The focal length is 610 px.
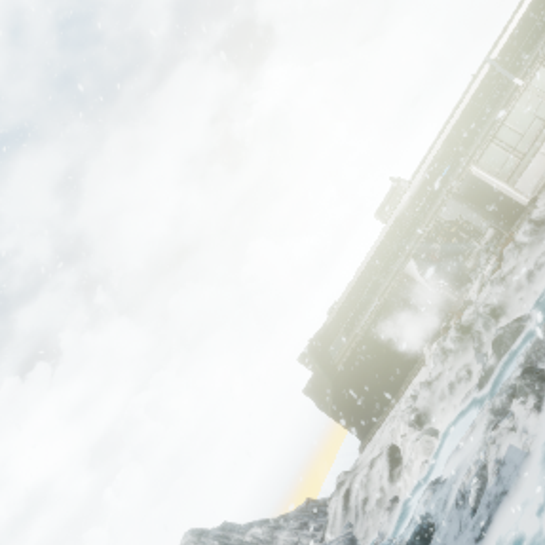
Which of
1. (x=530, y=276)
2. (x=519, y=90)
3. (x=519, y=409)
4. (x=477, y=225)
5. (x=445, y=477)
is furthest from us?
(x=477, y=225)

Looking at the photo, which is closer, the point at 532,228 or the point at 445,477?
the point at 445,477

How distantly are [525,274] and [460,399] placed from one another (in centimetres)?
480

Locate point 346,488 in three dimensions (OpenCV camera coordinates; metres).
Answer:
(3.21, 8.39, 27.07)

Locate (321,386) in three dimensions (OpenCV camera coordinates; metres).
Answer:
(2.62, 5.20, 31.63)

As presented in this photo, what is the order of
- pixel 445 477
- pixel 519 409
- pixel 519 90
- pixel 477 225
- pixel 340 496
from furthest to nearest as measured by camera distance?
pixel 340 496
pixel 477 225
pixel 519 90
pixel 445 477
pixel 519 409

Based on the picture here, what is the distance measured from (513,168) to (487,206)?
199cm

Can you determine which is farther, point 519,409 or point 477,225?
point 477,225

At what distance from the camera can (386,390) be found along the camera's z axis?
29.7 metres

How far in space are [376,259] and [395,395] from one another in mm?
6242

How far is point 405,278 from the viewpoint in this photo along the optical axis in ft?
88.5

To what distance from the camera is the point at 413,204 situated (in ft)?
92.9

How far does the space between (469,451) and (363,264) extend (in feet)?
47.5

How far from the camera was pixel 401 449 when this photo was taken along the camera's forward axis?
79.3 feet

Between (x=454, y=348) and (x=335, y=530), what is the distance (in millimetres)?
9402

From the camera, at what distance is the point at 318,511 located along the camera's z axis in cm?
2989

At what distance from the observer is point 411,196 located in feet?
94.1

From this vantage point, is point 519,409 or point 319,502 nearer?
point 519,409

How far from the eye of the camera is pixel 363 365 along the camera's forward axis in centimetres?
2971

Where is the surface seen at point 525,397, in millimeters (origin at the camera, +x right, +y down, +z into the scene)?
(5951, 2761, 14674)

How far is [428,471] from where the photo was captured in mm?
21251

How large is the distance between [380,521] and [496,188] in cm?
1298

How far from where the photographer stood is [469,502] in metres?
14.7
